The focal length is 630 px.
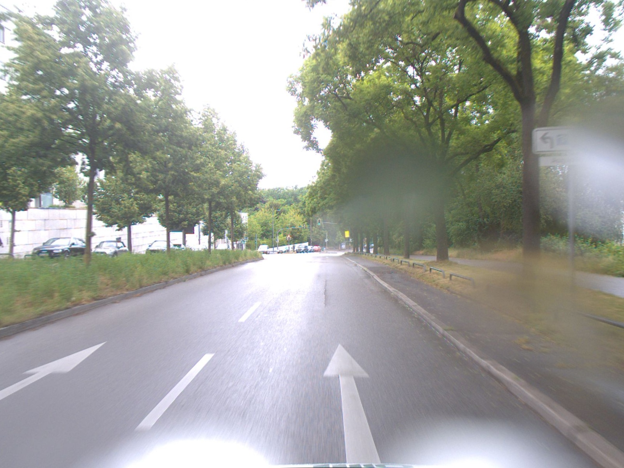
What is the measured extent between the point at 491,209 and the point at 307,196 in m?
39.5

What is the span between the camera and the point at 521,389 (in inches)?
235

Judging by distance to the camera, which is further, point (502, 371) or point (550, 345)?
point (550, 345)

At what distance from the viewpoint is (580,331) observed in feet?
27.9

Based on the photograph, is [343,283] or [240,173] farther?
[240,173]

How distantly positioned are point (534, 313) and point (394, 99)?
1987cm

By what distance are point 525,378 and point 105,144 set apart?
15.3m

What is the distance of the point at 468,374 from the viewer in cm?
679

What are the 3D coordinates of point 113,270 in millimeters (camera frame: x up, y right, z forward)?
(-921, -5256, 16831)

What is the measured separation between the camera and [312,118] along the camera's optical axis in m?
23.1

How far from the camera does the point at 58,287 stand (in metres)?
12.2

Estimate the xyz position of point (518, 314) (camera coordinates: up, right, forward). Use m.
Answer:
(-1.31, 3.50, 10.56)

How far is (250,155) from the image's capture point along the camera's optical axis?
110ft

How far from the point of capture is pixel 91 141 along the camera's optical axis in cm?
1797

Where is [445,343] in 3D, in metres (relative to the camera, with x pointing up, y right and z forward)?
(-1.48, 1.90, 8.88)

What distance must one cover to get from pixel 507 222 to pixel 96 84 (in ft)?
86.0

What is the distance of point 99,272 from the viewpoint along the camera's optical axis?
14.1m

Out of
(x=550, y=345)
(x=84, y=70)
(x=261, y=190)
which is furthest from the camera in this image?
(x=261, y=190)

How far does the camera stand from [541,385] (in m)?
5.91

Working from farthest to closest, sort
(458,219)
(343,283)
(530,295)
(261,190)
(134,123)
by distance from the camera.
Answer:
(458,219) > (261,190) > (343,283) > (134,123) > (530,295)

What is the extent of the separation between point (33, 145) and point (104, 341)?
7.72 m

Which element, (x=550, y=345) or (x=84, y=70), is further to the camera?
(x=84, y=70)

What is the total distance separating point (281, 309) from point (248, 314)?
0.88 meters
